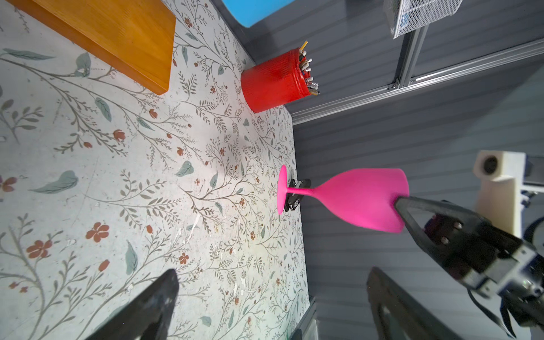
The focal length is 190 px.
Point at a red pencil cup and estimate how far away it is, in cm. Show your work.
Pixel: (272, 82)
Opposite edges: (243, 92), (301, 72)
Size in pixels = √((301 - 243)² + (92 - 72)²) = 61 px
Actual size ≈ 14.8 cm
Depth = focal length · actual size / size in pixels = 190 · 14.8 / 61 = 46.1 cm
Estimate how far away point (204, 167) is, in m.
0.315
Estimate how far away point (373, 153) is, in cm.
76.0
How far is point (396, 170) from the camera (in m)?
0.264
